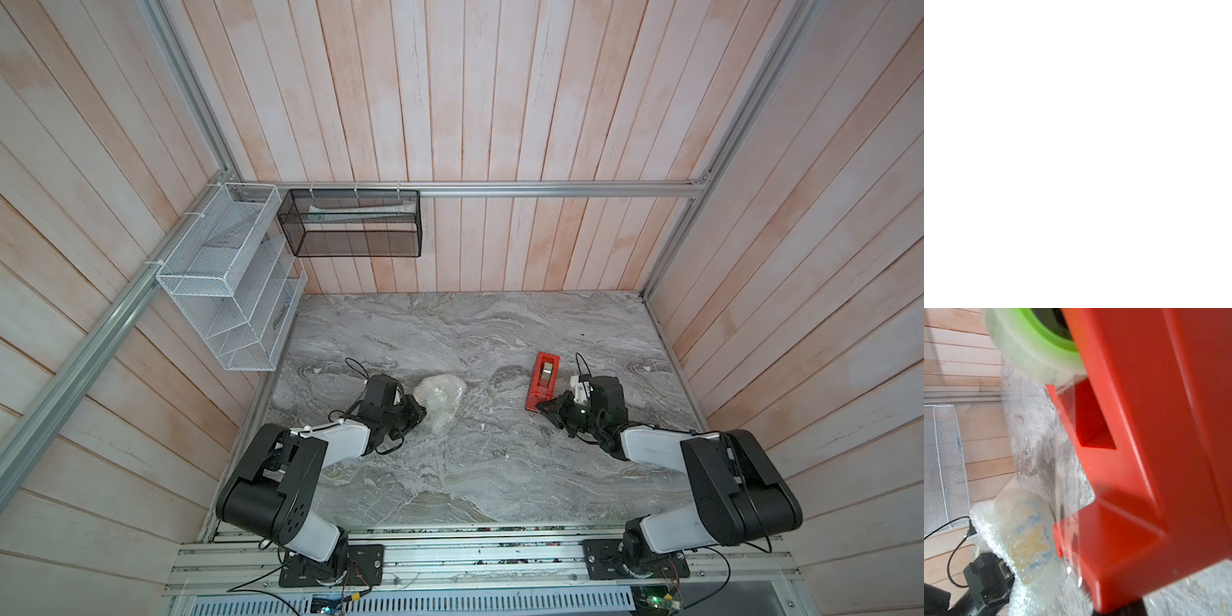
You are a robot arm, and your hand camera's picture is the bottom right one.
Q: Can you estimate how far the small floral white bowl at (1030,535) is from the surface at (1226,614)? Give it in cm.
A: 23 centimeters
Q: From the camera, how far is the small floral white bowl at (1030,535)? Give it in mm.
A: 290 millimeters
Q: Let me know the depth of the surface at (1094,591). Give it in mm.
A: 69 millimeters
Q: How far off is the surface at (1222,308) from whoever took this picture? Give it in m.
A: 0.06 meters
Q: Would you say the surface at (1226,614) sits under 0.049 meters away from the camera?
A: no
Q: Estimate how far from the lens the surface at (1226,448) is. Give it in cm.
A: 7 centimeters
